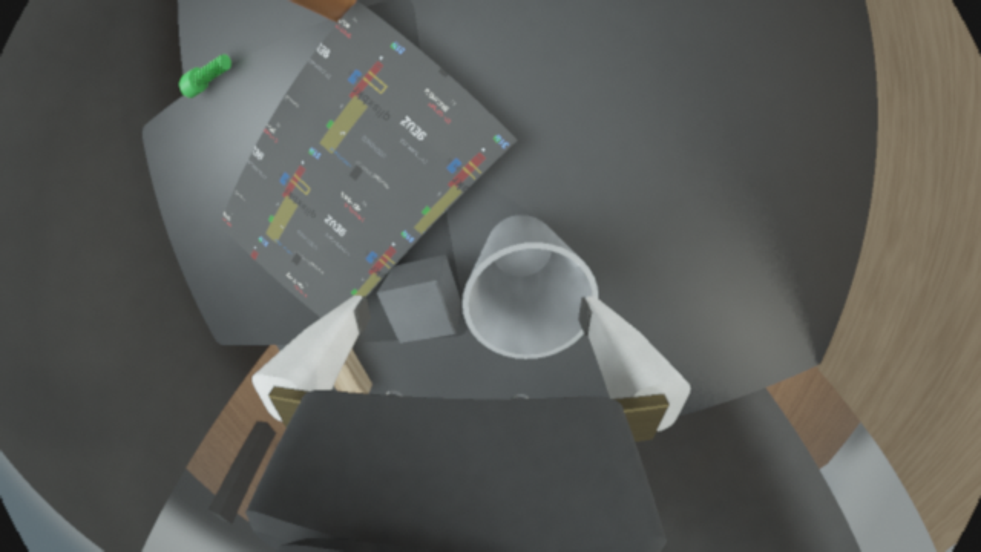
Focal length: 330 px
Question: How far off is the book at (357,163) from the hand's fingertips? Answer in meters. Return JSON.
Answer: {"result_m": 0.137}

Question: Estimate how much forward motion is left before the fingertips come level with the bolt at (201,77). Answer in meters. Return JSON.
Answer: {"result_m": 0.090}

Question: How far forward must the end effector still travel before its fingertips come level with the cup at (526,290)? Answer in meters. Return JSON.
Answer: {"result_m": 0.087}

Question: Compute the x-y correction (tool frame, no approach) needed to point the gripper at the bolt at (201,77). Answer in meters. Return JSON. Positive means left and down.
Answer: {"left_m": 0.232, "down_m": -0.156}

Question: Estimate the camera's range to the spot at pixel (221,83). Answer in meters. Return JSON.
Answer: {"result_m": 0.188}

